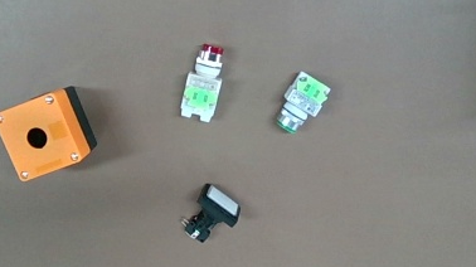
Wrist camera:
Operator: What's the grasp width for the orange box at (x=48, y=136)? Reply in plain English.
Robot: Somewhere near 8.8 centimeters.
